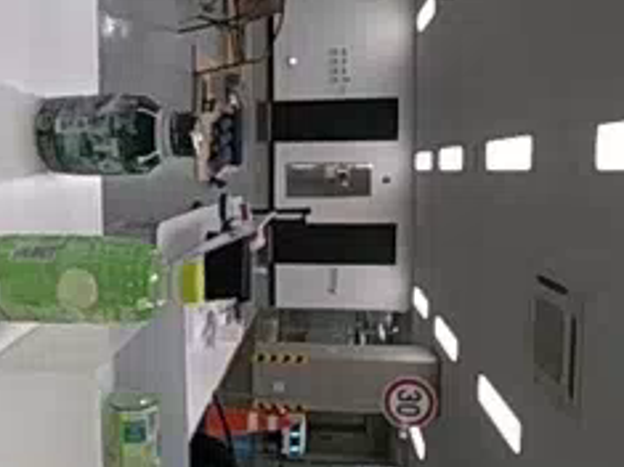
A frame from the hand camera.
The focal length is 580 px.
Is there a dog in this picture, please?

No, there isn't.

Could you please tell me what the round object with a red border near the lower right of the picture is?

It is a round sign with the number 30 on it.

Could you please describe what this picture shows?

It is a sideways view of an indoor workspace, with drinks on a white surface in the foreground and desks, a pale wall and ceiling lights behind them.

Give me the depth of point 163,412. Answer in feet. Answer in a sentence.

From the viewpoint of this photo, point 163,412 is 2.1 feet away.

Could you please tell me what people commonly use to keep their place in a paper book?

A bookmark.

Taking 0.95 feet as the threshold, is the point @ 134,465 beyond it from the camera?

yes

